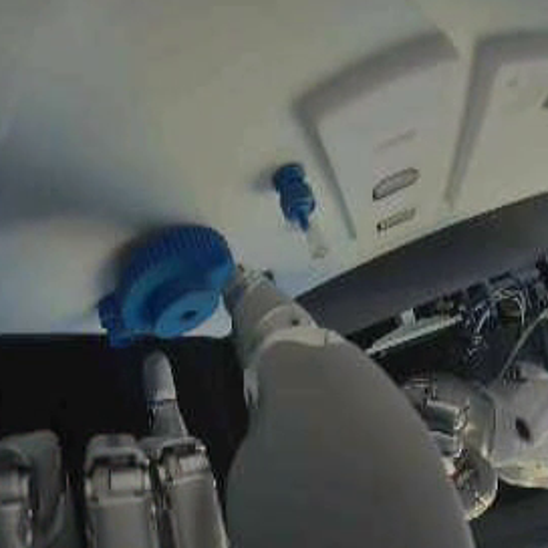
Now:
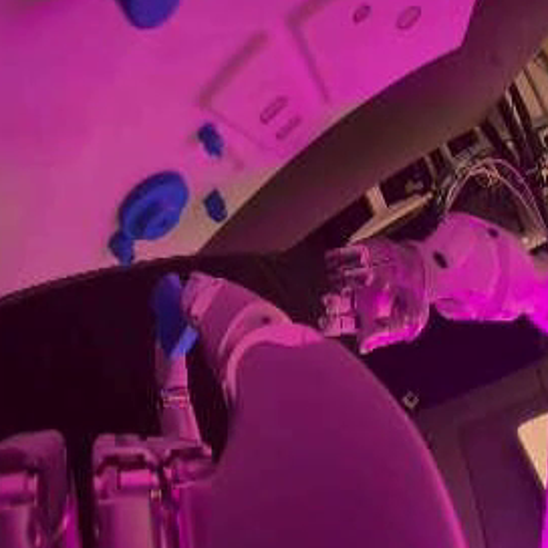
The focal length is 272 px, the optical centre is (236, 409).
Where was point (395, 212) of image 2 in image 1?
[420, 328]
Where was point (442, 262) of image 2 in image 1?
[525, 433]
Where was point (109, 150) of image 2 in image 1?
[102, 139]
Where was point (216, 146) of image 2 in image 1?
[301, 207]
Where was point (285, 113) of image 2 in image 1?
[404, 196]
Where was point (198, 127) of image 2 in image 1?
[280, 163]
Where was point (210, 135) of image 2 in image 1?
[294, 185]
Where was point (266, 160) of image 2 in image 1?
[346, 253]
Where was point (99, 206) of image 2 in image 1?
[81, 248]
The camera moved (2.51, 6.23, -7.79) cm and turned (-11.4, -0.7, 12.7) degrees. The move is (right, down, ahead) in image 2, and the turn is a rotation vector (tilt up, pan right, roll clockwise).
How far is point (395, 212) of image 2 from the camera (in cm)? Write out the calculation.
In image 1: (420, 328)
Lens distortion: too large to triangulate
Depth by eye ≈ 115.1 cm
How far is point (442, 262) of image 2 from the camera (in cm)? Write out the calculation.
In image 1: (525, 433)
Lens distortion: too large to triangulate
Depth by eye ≈ 22.9 cm
